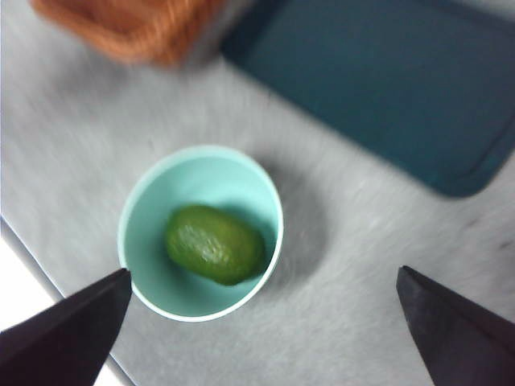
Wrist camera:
With a tolerance of 4.1 centimeters, is the gripper pointed at the bowl @ column 133, row 209? Write 1 for yes and 0 for no.

0

With 6 centimeters more along my pointing direction, would I still be short of the bowl @ column 133, row 209? Write 1 for yes and 0 for no.

1

